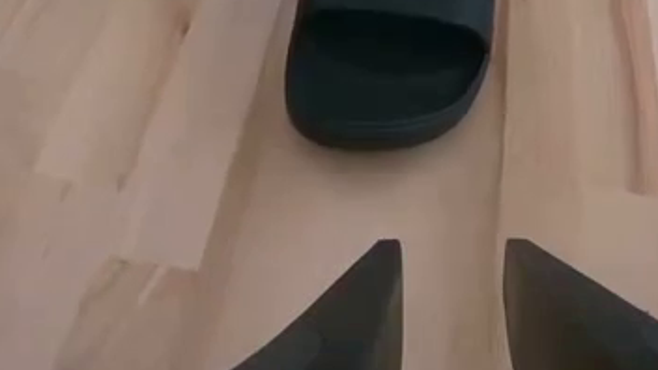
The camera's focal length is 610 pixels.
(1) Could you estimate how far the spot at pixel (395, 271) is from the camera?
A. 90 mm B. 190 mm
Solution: A
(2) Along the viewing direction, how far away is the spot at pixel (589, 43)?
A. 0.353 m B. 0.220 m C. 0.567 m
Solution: A
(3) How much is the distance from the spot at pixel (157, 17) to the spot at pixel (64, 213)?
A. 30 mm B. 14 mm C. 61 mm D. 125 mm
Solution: D
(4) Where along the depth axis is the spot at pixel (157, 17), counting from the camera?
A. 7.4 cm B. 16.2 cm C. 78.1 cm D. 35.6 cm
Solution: D
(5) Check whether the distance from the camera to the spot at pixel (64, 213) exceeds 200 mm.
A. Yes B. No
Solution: A
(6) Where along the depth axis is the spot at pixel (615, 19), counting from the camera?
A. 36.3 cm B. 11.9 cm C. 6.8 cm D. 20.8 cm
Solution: A
